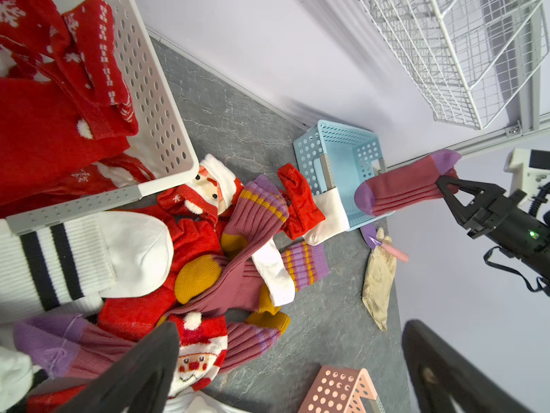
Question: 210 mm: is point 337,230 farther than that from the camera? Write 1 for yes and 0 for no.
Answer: 1

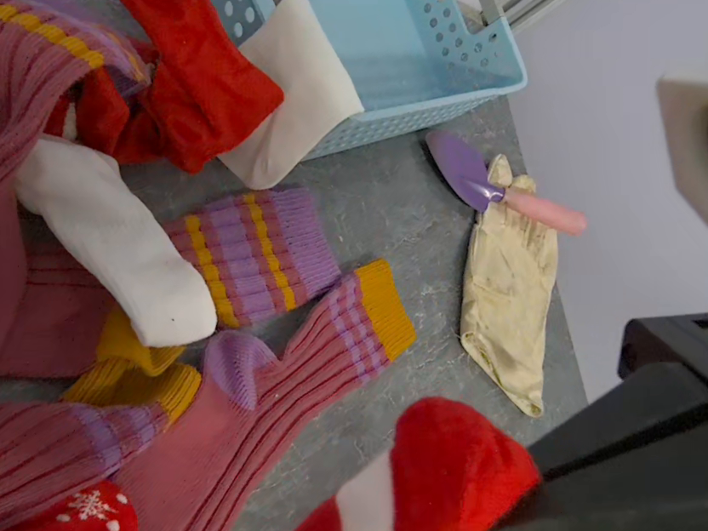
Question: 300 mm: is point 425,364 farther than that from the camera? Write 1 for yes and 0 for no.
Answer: 1

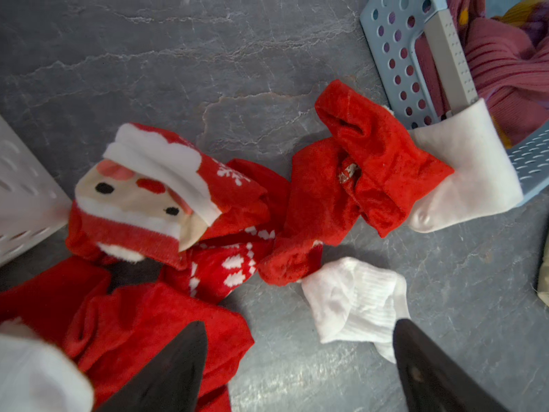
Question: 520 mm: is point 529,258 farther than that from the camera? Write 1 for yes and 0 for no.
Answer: 0

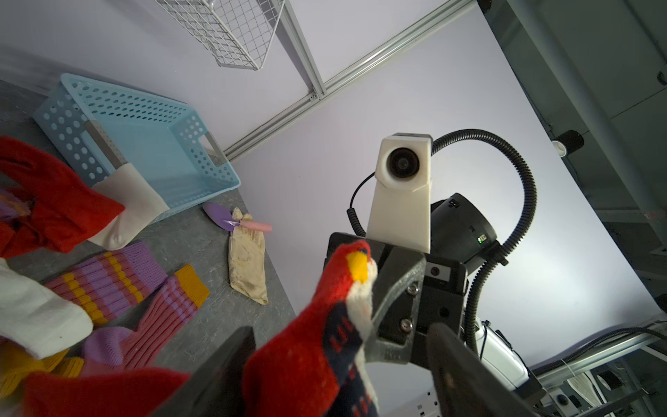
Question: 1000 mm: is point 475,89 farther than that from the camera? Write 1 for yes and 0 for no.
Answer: 0

